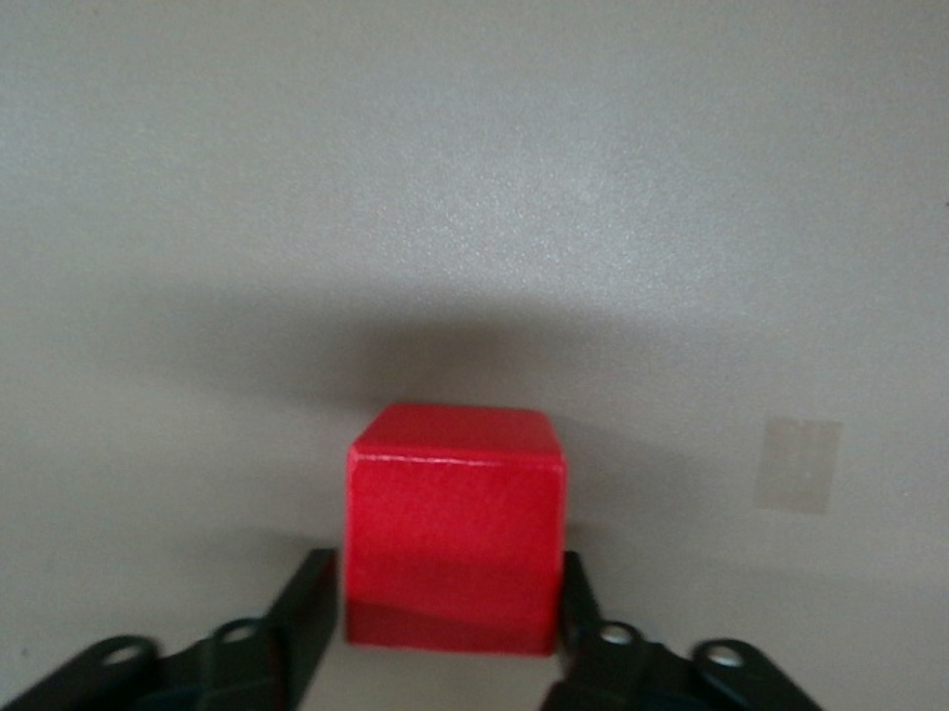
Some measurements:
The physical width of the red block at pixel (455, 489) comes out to 4.9 centimeters.
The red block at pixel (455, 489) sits 12.9 centimeters from the camera.
